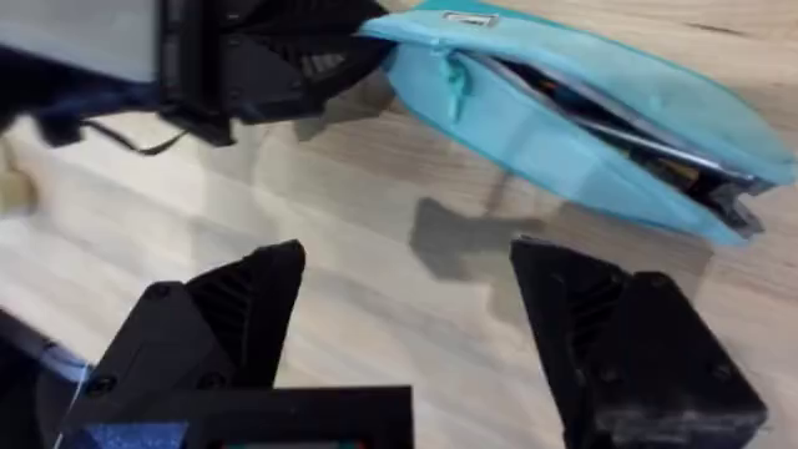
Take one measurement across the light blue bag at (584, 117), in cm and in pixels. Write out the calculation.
Real span ~ 20.2 cm
Edges: (397, 48), (770, 187)
Span in the image = sqrt((770 - 397)**2 + (187 - 48)**2) = 398 px
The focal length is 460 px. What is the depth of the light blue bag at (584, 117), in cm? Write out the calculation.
Distance = focal length * real span / span in the image = 460 * 20.2 / 398 = 23.3 cm
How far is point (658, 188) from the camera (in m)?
0.198
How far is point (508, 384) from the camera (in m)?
0.330
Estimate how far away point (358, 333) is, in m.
0.374
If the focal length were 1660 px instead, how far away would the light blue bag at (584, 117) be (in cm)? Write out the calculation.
Distance = focal length * real span / span in the image = 1660 * 20.2 / 398 = 84.3 cm
